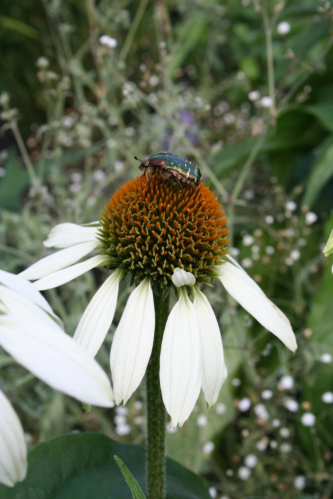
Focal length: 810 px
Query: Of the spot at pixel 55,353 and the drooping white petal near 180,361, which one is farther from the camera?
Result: drooping white petal near 180,361
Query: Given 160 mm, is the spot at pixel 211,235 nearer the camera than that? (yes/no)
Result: No
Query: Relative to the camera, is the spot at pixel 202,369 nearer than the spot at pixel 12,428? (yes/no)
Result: No
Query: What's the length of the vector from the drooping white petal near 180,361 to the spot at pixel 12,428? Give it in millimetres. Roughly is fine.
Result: 56
